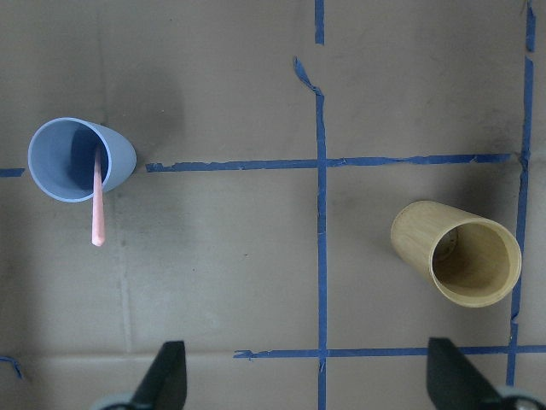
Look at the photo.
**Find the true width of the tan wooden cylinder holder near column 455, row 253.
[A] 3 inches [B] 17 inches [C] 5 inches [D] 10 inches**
A

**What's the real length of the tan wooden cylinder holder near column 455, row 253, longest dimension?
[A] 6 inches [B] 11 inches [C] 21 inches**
A

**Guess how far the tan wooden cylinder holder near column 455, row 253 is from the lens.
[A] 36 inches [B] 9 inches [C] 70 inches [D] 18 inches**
D

